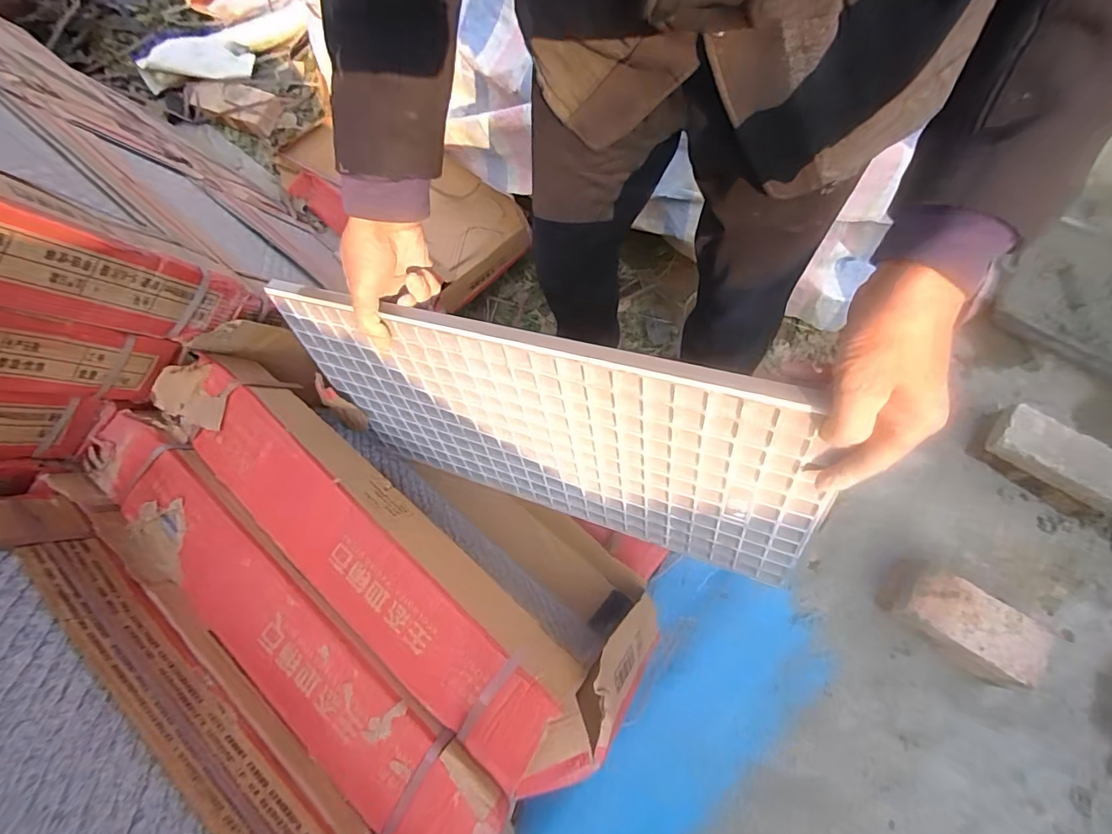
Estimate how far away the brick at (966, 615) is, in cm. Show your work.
Edges: (883, 576), (1045, 670)
Actual size ≈ 36.0 cm
Apparent size = √((1045 − 883)² + (670 − 576)²) = 187 px
Focal length ≈ 500 px
Depth = focal length × actual size / apparent size = 500 × 36.0 / 187 = 96.3 cm
